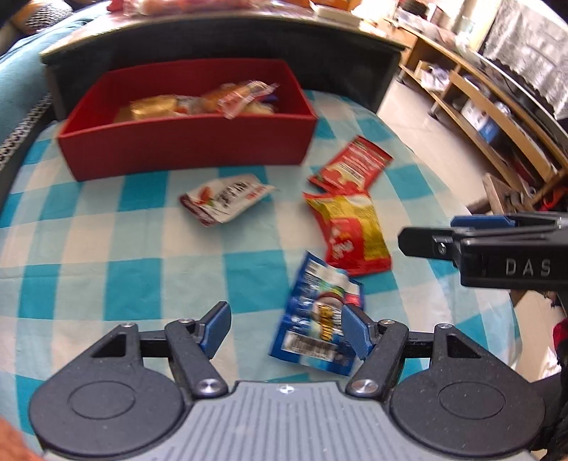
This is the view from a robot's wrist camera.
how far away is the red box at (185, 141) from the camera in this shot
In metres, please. About 0.239 m.
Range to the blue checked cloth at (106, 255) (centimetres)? About 20.2 cm.
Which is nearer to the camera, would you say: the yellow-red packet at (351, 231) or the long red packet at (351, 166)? The yellow-red packet.
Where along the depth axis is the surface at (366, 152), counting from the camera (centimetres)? About 33.3 cm.
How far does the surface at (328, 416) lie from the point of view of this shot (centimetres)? About 4.7 cm.
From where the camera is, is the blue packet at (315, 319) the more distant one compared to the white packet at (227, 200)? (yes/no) No.
